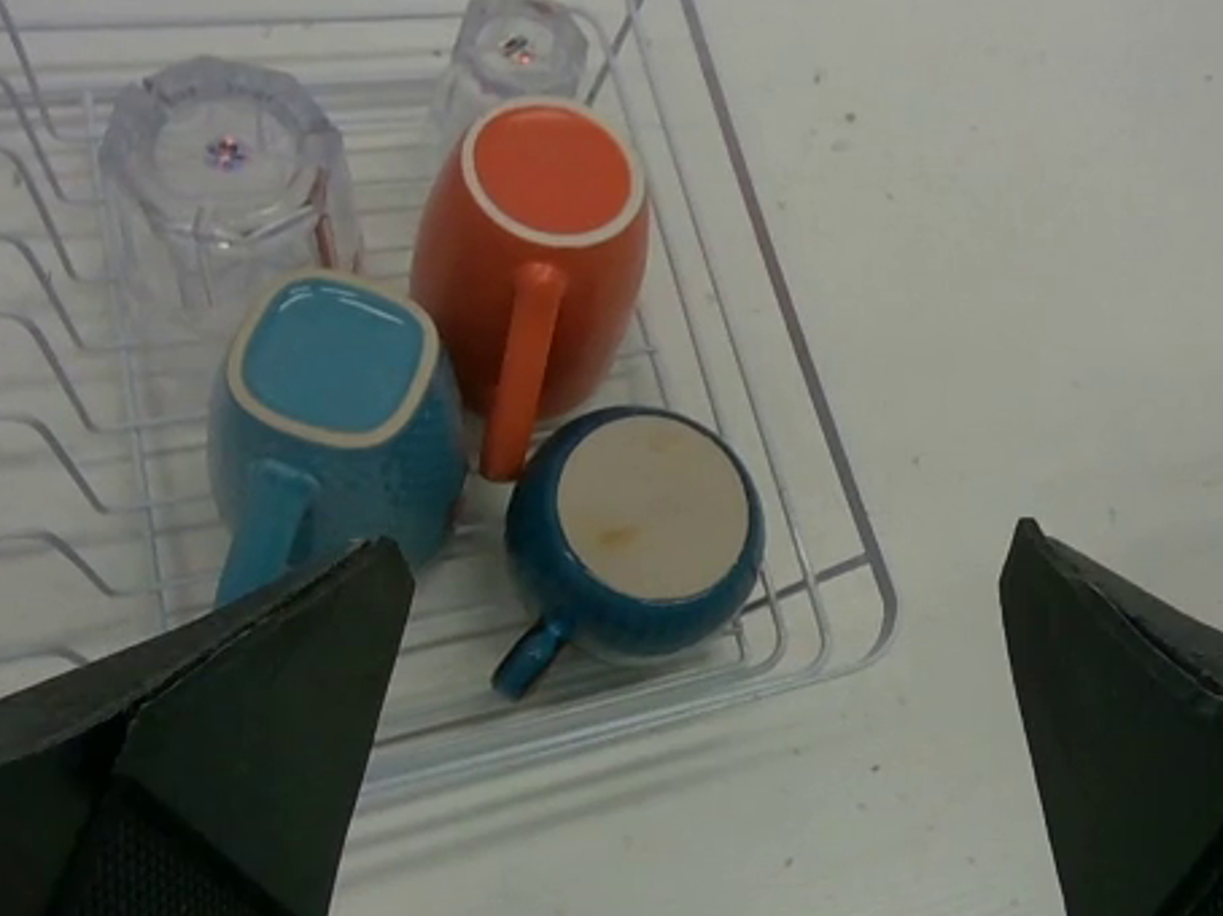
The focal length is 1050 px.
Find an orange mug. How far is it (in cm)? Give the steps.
Pixel: (532, 243)
Edges: (482, 471), (564, 100)
Size in the image = sqrt((564 - 482)^2 + (471 - 100)^2) = 380 px
Physical size: about 12.1 cm
Distance = focal length * physical size / size in the image = 1050 * 12.1 / 380 = 33.4 cm
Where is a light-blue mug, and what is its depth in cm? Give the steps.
Pixel: (335, 445)
Edges: (207, 441), (460, 422)
Size in the image = sqrt((460 - 207)^2 + (441 - 422)^2) = 254 px
Physical size: about 6.8 cm
Distance = focal length * physical size / size in the image = 1050 * 6.8 / 254 = 28.1 cm
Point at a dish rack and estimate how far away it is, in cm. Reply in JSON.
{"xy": [47, 532], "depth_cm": 35.8}
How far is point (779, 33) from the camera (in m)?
0.54
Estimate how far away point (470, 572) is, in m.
0.40
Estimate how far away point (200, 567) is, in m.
0.37
